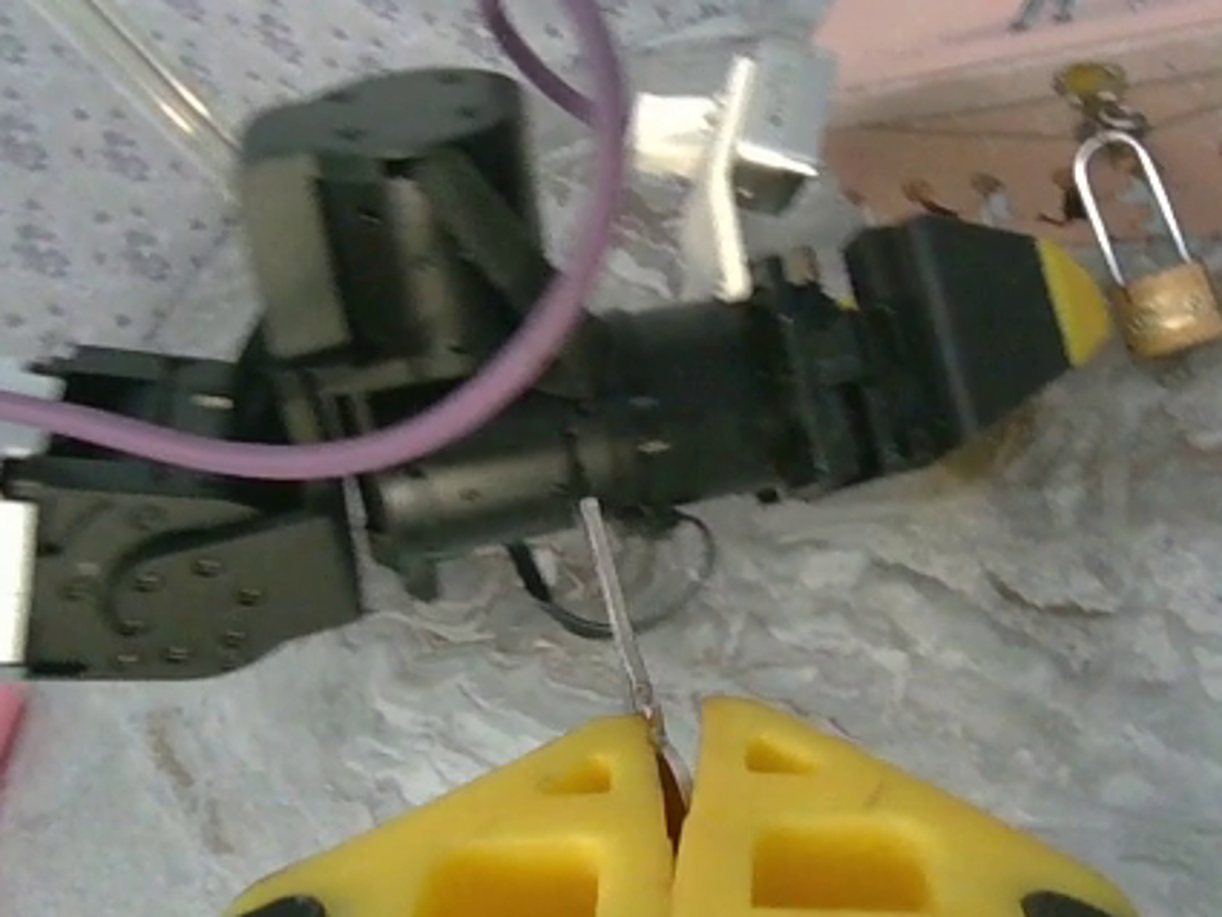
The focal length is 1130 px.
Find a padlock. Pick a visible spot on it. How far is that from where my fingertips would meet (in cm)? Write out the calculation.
Where the fingertips would meet: pixel (672, 771), depth ≈ 9.3 cm
Padlock: pixel (1168, 314), depth ≈ 34.8 cm
Ahead = object depth - fingertip depth = 34.8 - 9.3 = 25.5 cm
Right of the fingertips ≈ 15.7 cm
Down from the fingertips ≈ -4.5 cm
Distance = √(ahead² + right² + down²) = √(25.5² + 15.7² + (-4.5)²) = 30.3 cm
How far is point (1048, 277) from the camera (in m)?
0.289
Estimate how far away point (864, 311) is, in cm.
28.5
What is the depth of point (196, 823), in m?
0.463
